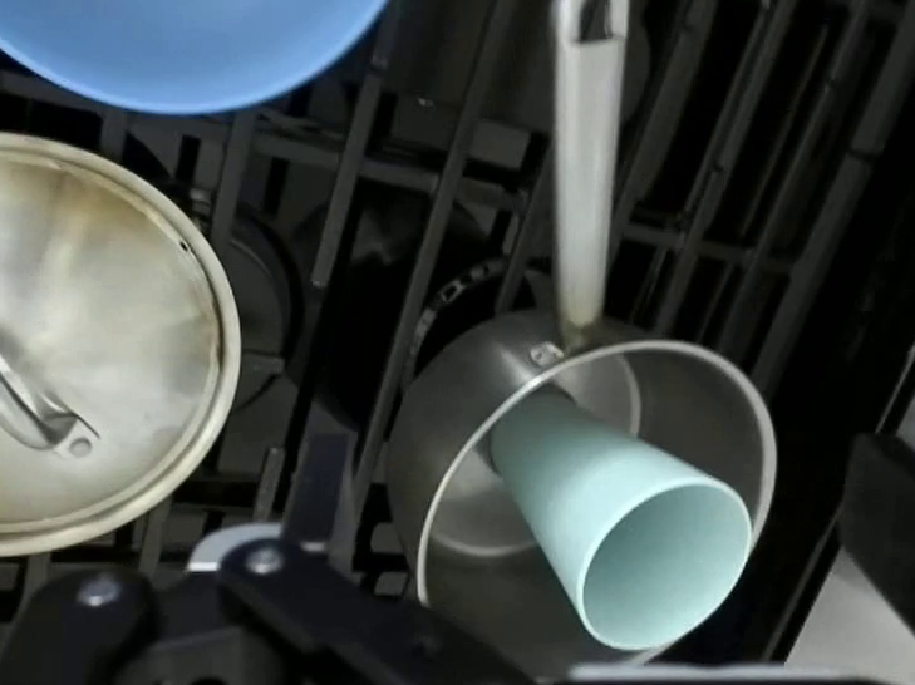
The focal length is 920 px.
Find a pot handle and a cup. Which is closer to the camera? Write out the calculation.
Pot handle: at (589, 152), depth ≈ 34.4 cm
Cup: at (585, 491), depth ≈ 40.7 cm
Depths: 34.4 < 40.7
Answer: pot handle
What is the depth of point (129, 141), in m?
0.389
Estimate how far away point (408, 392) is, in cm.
47.2
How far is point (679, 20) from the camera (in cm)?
46.1
